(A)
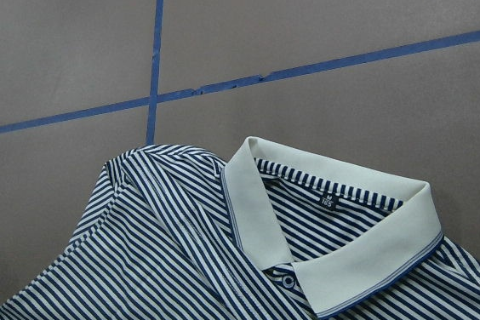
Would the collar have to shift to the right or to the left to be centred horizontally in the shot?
left
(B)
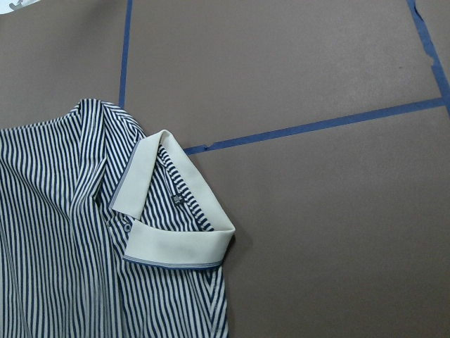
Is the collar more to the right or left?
left
